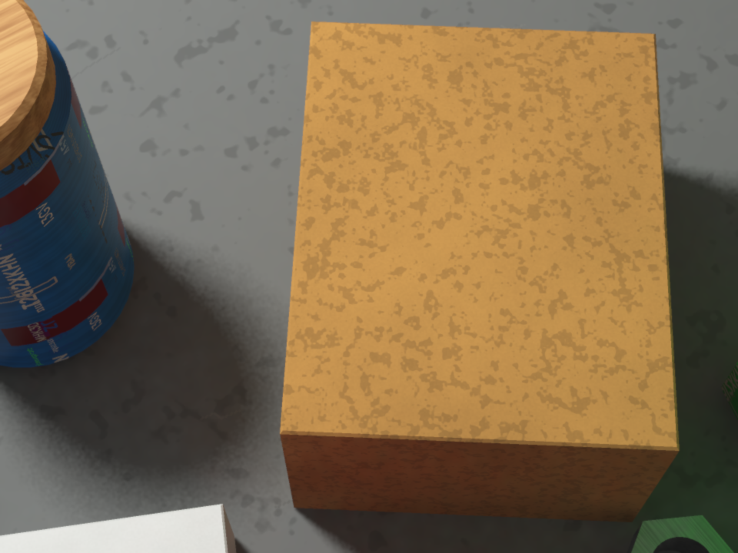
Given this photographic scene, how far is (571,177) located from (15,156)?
160 millimetres

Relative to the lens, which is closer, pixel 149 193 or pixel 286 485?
pixel 286 485

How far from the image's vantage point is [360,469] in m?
0.39

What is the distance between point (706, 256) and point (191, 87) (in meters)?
0.20

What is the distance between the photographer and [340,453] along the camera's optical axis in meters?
0.38

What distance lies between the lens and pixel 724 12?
51.7 cm

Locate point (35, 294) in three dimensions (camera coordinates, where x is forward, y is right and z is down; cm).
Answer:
(40.5, -10.0, 0.5)

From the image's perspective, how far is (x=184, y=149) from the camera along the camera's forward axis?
49.2 centimetres

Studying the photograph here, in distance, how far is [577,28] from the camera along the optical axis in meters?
0.51

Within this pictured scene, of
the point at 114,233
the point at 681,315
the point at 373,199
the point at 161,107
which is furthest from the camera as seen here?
the point at 161,107

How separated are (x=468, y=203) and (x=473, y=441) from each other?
0.239 feet

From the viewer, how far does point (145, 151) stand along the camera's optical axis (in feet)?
1.61

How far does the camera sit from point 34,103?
0.35m

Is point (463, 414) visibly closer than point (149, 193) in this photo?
Yes

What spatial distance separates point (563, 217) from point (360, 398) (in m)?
0.08

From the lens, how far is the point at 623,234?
39.2cm

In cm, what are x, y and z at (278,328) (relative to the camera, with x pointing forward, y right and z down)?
(46.1, -3.1, 1.8)
